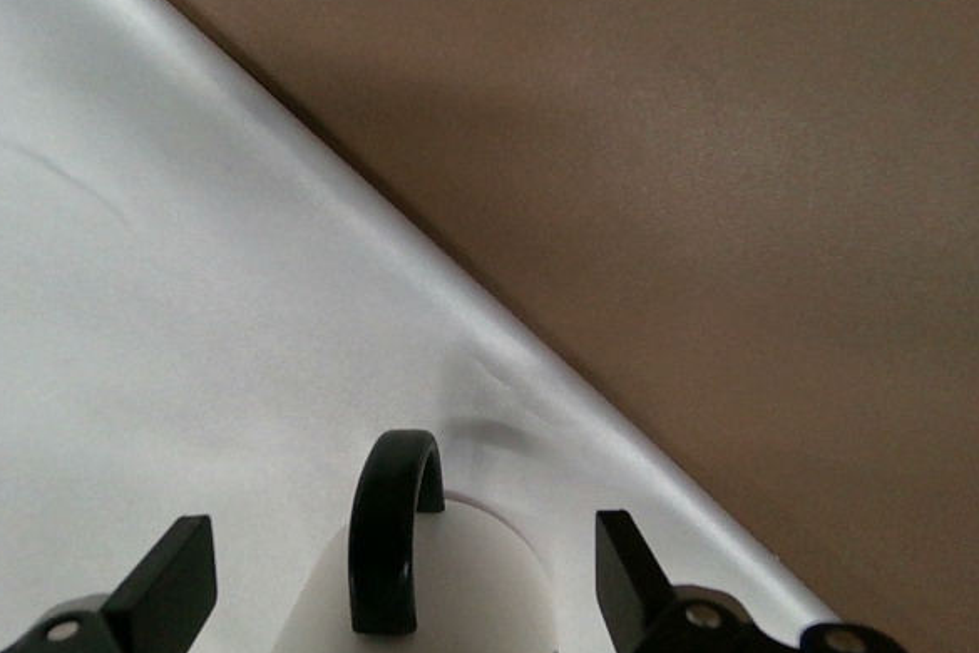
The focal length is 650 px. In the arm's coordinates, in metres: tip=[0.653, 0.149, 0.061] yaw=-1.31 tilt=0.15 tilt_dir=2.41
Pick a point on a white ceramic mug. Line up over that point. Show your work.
White ceramic mug: pixel (435, 600)
Where the gripper would land: (406, 521)
Error right in the picture ≈ 0.007 m
Error up in the picture ≈ -0.025 m
Picture right, in the arm's axes = (cos(yaw), sin(yaw)) = (cos(-1.31), sin(-1.31)) = (0.258, -0.966)
Picture up, in the arm's axes = (-sin(yaw), cos(yaw)) = (0.966, 0.258)
Move = error right * picture right + error up * picture up = 0.007 * (0.258, -0.966) + (-0.025) * (0.966, 0.258) = (-0.022, -0.013) m
Goal = tip + move = (0.653, 0.149) + (-0.022, -0.013) = (0.631, 0.136) m
Distance to move = sqrt((-0.022)^2 + (-0.013)^2) = 0.026 m
Lined up to begin with (within 0.02 m)? 0.026 >= 0.02, so no
